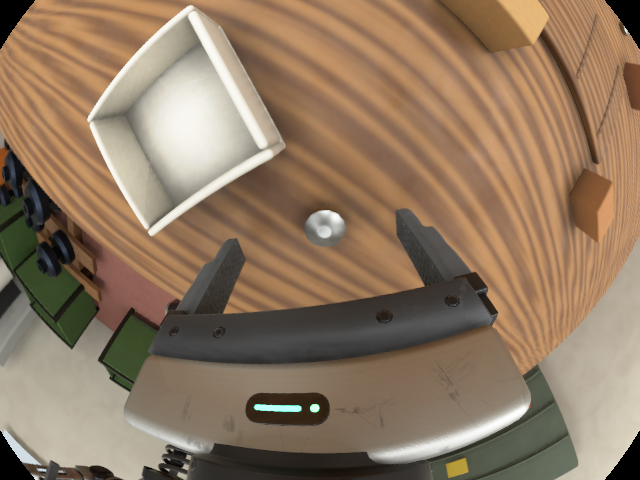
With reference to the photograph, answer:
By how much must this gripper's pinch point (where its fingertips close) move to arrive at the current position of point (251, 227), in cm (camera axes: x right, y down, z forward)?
(-5.3, -0.7, 2.3)

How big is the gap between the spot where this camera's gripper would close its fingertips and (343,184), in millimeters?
43

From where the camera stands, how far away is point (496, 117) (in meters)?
0.123

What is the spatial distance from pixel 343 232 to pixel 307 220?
2.7 centimetres

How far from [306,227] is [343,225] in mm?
26

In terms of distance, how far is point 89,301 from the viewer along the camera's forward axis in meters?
1.317

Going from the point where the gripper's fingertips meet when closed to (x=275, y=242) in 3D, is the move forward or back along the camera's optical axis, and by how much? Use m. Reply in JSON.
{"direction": "forward", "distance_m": 0.030}

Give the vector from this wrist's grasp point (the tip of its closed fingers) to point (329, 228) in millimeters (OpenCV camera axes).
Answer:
(9, -5, 3)

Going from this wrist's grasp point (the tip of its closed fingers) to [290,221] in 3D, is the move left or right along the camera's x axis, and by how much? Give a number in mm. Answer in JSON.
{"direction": "left", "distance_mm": 20}

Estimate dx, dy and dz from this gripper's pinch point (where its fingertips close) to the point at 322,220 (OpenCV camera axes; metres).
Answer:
(0.004, -0.011, 0.001)

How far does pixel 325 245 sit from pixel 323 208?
28 mm

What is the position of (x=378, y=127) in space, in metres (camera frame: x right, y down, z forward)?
(0.040, -0.077, 0.137)

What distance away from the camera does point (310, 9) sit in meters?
0.092

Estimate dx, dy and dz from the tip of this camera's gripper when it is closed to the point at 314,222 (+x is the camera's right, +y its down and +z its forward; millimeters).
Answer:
(-1, -9, 3)

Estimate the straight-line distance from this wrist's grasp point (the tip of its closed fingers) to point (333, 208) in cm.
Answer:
2.5

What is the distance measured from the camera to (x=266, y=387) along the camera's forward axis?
0.044m

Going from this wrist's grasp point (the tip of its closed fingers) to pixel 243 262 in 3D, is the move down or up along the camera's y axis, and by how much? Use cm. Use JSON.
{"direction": "down", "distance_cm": 1.9}

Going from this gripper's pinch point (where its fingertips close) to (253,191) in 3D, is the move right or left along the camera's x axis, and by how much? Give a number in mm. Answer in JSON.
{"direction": "left", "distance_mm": 47}

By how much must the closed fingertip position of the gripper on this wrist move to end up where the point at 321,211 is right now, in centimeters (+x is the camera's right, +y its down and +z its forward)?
(0.4, -1.7, 0.1)

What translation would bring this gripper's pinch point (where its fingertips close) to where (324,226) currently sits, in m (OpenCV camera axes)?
(0.006, -0.007, 0.003)
